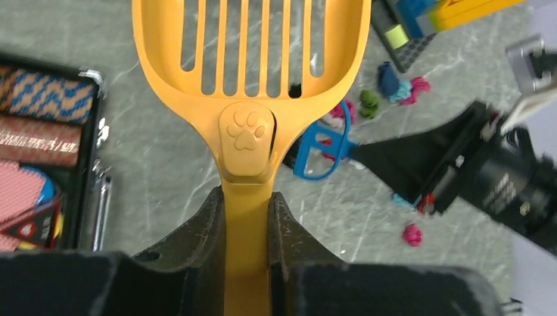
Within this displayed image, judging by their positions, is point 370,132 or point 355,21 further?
point 370,132

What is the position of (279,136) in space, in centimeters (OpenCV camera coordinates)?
(0.0, -0.9, 13.4)

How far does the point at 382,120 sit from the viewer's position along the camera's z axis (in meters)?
0.559

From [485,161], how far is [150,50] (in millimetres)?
248

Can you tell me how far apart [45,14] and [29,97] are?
0.104 m

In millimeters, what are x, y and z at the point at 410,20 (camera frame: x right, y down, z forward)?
(203, -211, 507)

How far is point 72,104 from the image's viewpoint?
298mm

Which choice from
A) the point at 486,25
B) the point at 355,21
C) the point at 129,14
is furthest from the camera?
the point at 486,25

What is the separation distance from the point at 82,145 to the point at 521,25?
93.8 centimetres

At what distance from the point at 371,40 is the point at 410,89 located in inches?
4.22

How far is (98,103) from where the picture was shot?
314 mm

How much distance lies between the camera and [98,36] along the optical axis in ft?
1.139

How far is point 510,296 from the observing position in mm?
778

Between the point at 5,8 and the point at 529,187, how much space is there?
1.612 ft

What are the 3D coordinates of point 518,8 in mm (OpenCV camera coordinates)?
(554, -345, 771)

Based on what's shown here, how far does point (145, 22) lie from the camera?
0.450 feet

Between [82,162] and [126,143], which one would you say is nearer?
[82,162]

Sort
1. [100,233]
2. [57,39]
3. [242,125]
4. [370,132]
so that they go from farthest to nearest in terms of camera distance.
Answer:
[370,132]
[57,39]
[100,233]
[242,125]

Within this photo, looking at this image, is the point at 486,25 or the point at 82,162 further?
the point at 486,25

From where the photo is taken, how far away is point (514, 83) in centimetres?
76.8

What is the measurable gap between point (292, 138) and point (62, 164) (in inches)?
10.67

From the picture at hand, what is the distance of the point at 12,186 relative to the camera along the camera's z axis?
0.290 meters

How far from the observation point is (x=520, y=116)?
24.8 centimetres
